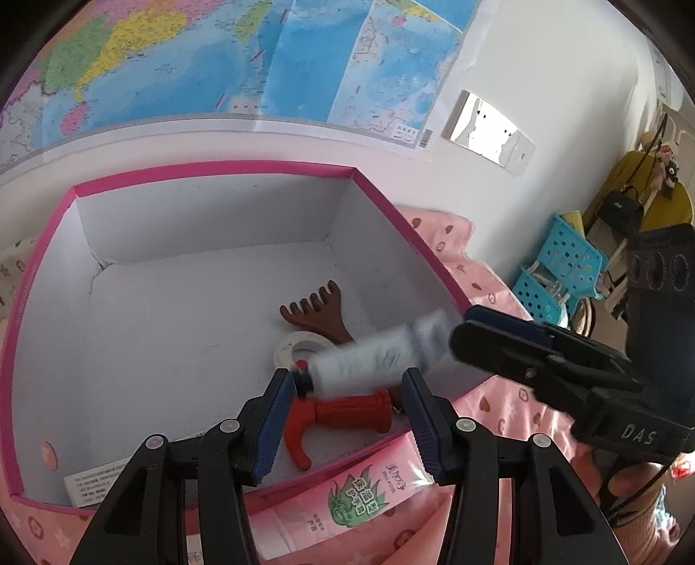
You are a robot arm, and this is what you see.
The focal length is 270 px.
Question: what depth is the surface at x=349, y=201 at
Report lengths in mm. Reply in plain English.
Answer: Approximately 272 millimetres.

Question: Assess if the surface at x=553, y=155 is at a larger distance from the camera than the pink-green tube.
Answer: yep

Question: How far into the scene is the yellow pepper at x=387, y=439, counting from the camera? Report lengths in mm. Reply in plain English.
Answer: This photo doesn't show any yellow pepper.

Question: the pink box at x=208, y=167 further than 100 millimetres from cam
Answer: yep

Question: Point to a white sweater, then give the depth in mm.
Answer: This photo doesn't show any white sweater.

